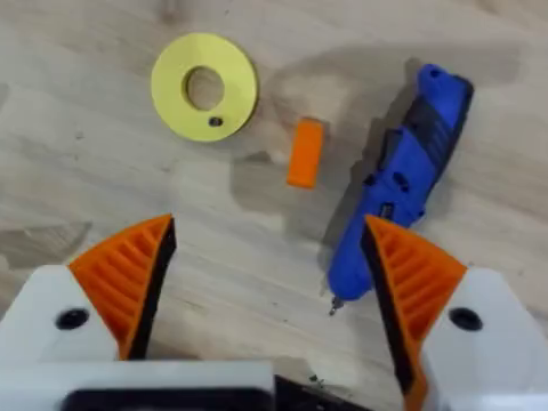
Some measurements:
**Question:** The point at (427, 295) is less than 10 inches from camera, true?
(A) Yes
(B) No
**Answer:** A

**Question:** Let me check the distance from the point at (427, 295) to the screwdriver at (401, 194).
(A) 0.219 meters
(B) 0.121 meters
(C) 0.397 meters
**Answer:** A

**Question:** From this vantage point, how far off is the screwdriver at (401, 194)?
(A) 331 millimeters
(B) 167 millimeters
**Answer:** A

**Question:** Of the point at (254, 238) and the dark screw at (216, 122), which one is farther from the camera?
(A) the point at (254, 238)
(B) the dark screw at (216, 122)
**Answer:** A

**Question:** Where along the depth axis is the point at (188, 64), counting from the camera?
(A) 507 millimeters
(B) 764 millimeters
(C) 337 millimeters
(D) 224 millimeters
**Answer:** C

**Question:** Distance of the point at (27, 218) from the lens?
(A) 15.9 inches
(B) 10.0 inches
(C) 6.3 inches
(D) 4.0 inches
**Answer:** A

